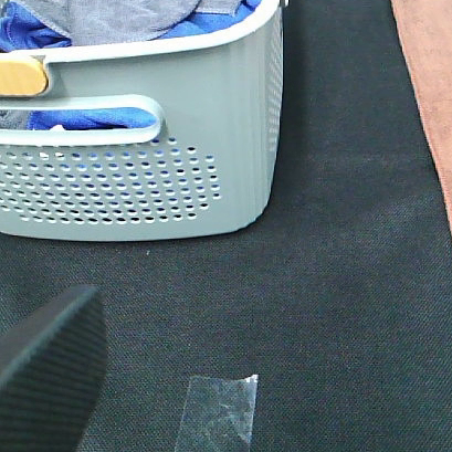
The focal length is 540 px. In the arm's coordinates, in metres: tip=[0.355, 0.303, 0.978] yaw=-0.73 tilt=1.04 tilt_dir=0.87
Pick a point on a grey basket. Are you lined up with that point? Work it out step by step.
Grey basket: pixel (129, 150)
Going straight down, the gripper lands: below the image
Gap right in the image ≈ -0.096 m
Gap up in the image ≈ 0.175 m
Image right, in the arm's axes = (cos(yaw), sin(yaw)) = (cos(-0.73), sin(-0.73)) = (0.745, -0.667)
Image up, in the arm's axes = (-sin(yaw), cos(yaw)) = (0.667, 0.745)
Move = gap right × image right + gap up × image up = -0.096 × (0.745, -0.667) + 0.175 × (0.667, 0.745) = (0.045, 0.194) m
Target = tip + move = (0.355, 0.303) + (0.045, 0.194) = (0.400, 0.497) m
Length of the move = √(0.045² + 0.194²) = 0.199 m
Lined up (within 0.02 m)? 0.199 ≥ 0.02, so no
